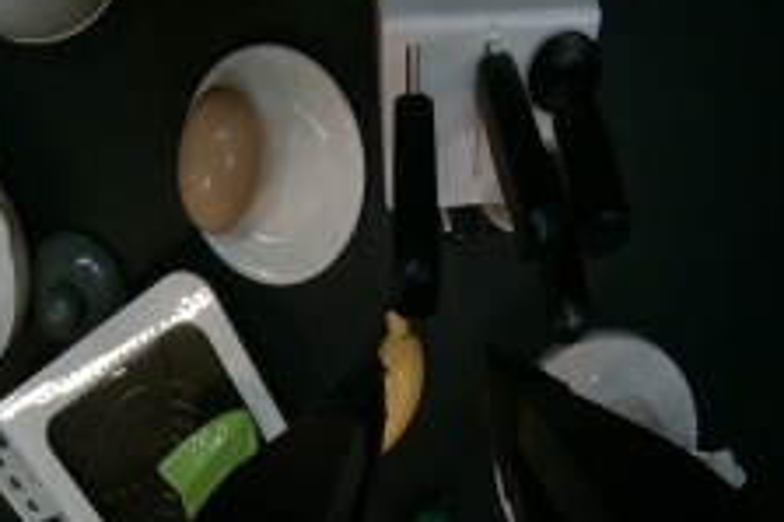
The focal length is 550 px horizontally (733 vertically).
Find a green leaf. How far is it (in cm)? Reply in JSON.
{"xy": [211, 453], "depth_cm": 29.8}
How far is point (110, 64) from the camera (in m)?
0.293
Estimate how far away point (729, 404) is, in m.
0.377
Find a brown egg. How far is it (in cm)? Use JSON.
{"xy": [225, 134], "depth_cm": 26.8}
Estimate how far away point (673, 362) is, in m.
0.358
